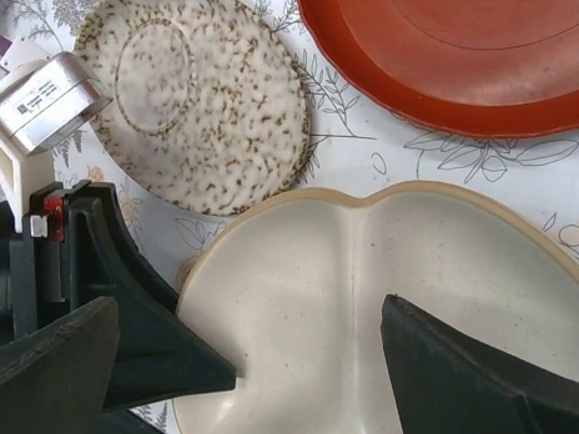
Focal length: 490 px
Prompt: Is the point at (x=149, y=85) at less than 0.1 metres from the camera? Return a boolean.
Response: false

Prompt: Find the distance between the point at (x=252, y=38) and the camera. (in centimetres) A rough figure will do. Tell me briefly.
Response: Along the camera's viewing axis, the point at (x=252, y=38) is 25 centimetres out.

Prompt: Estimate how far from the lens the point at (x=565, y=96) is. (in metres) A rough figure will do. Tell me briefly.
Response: The depth of the point at (x=565, y=96) is 0.18 metres.

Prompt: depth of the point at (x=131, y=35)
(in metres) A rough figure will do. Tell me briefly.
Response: The point at (x=131, y=35) is at a depth of 0.30 metres.

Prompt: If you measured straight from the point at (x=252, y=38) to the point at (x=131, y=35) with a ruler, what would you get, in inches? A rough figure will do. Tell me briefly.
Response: distance from the point at (x=252, y=38) to the point at (x=131, y=35) is roughly 4 inches

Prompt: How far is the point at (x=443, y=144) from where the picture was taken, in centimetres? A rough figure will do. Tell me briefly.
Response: The estimated depth of the point at (x=443, y=144) from the camera is 21 centimetres.

